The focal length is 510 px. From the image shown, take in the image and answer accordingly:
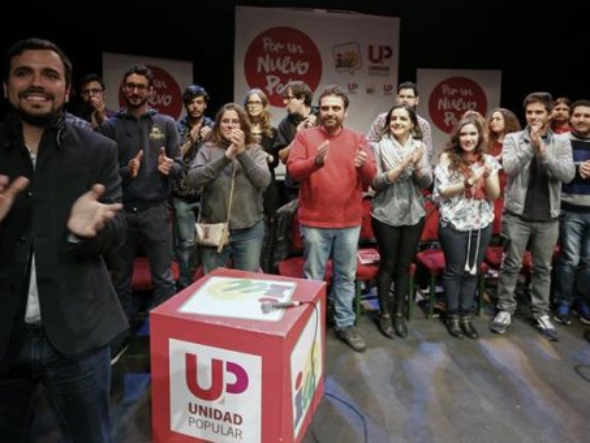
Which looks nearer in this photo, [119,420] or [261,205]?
[119,420]

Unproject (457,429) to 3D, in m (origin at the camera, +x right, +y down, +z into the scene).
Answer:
(0.73, 0.93, 2.21)

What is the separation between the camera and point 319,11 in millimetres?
4635

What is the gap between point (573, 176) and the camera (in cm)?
308

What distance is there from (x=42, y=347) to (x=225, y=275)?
3.34ft

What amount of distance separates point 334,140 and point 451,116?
2.72 meters

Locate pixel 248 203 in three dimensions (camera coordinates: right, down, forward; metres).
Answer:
(-0.26, -0.10, 2.85)

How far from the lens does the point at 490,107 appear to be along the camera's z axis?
17.0ft

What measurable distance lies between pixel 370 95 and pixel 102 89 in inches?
99.6

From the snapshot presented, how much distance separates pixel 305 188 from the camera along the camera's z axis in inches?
115

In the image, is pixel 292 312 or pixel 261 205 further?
pixel 261 205

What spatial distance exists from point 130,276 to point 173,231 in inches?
22.6

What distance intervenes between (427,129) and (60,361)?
8.45 ft

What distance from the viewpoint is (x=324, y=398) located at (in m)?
2.50

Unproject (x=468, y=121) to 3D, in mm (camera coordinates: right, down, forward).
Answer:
(1046, -602, 2987)

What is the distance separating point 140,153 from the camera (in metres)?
2.73

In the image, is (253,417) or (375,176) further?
(375,176)

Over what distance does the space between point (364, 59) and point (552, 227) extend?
2.48m

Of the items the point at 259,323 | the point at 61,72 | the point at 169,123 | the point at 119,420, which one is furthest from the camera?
the point at 169,123

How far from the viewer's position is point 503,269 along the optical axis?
3.32 meters

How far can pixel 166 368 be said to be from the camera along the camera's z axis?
189 cm

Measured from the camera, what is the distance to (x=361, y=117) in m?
4.86

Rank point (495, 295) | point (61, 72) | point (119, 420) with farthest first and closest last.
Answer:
point (495, 295)
point (119, 420)
point (61, 72)
